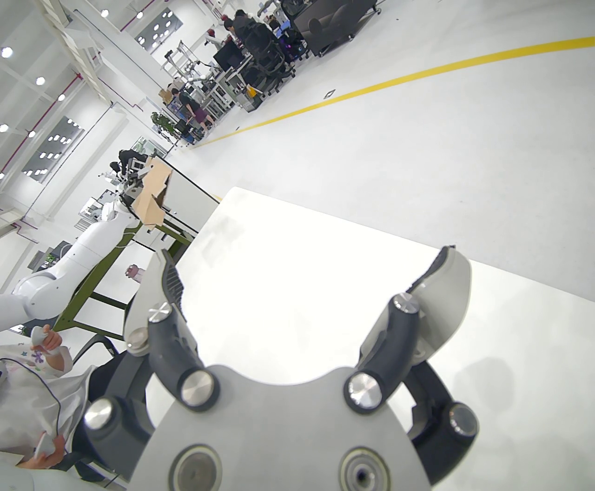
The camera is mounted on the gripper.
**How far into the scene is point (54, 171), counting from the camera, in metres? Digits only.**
4.34

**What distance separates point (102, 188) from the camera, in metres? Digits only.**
4.61

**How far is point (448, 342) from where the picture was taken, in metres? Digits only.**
0.20

